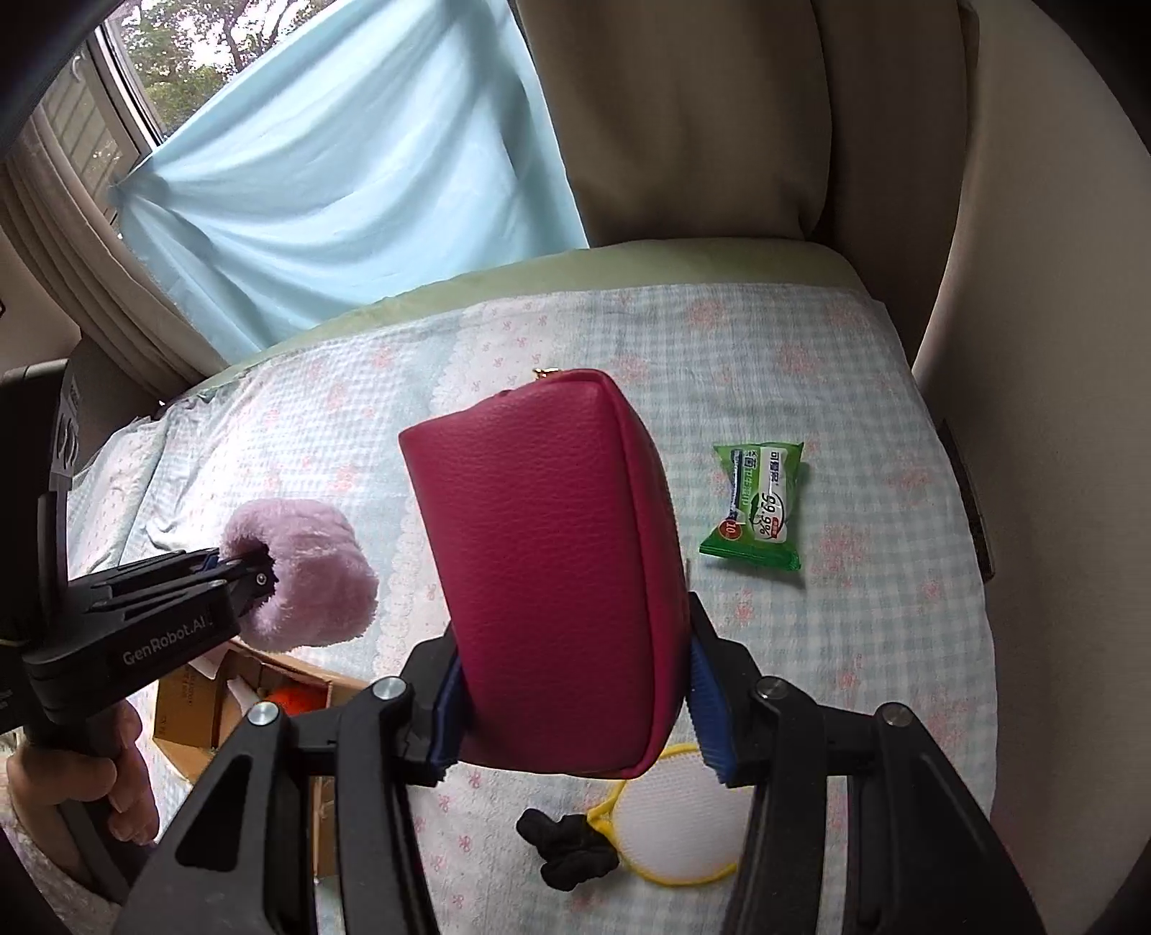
The width of the magenta pouch is 52 millimeters.
The distance from the camera to the black scrunchie is 223 millimeters.
The actual distance between the blue curtain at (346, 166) and the magenta pouch at (562, 569) is close to 988 millimeters.
Of the blue curtain and the green wet-wipe pack, the camera is farther from the blue curtain.
The picture puts the checked bedspread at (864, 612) at a depth of 273 millimeters.
